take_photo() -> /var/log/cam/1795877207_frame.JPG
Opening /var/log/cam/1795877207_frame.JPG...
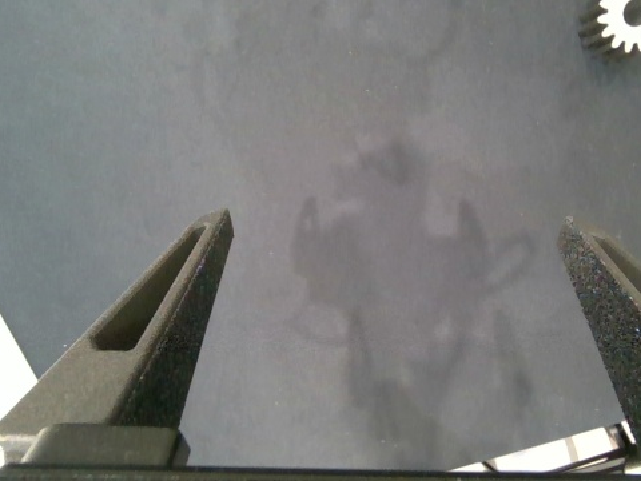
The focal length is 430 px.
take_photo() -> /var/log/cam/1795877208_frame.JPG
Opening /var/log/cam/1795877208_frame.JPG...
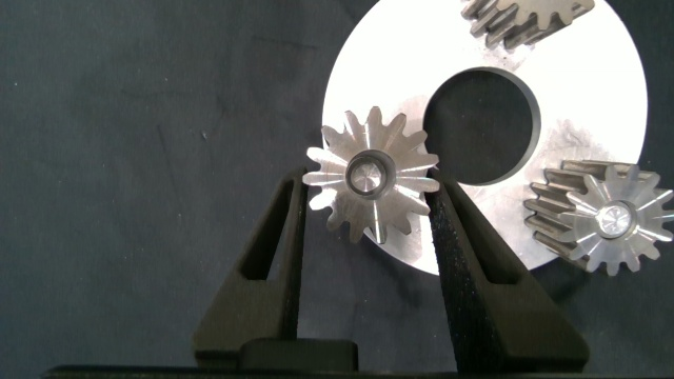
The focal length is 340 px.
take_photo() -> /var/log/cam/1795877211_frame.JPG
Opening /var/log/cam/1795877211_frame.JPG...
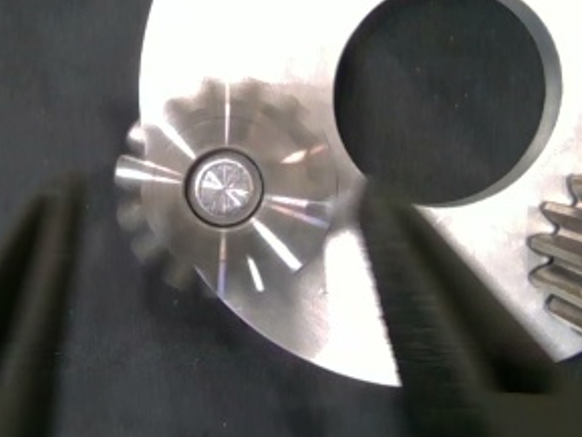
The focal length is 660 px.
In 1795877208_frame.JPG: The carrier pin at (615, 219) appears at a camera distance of 12.2 cm.
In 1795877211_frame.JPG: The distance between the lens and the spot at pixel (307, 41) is 15.1 cm.
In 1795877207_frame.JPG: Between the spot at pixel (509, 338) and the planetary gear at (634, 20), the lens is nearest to the planetary gear at (634, 20).
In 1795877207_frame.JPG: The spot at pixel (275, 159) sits 29.4 cm from the camera.
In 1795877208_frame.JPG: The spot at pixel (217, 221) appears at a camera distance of 16.5 cm.
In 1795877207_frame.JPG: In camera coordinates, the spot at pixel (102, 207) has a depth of 31.5 cm.
